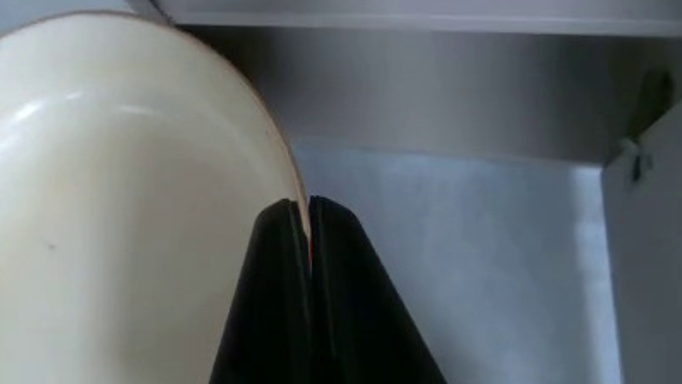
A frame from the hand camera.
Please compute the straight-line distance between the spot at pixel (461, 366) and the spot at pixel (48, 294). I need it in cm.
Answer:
63.5 centimeters
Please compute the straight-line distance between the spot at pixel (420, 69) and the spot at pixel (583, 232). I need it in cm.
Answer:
28.6 centimeters
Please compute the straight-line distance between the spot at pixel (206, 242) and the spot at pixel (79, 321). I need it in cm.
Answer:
4.9 centimeters
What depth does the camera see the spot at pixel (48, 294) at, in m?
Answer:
0.167 meters
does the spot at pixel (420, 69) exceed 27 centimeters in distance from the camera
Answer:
yes
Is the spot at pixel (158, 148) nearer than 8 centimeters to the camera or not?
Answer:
no
